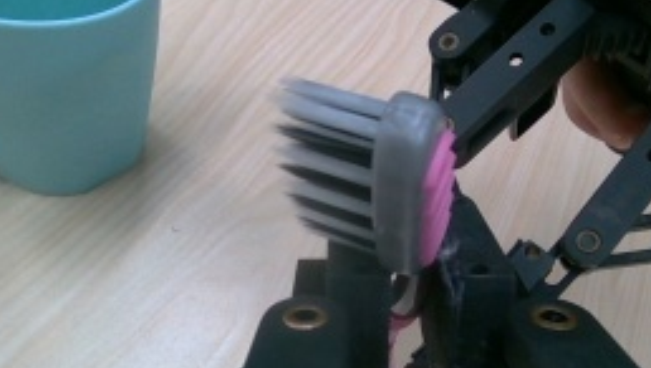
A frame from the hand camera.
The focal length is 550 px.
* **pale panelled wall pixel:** Not in frame.
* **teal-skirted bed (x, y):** No teal-skirted bed in view.
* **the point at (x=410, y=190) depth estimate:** 0.07 metres.
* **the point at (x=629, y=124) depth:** 0.16 metres.
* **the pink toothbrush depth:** 0.07 metres.
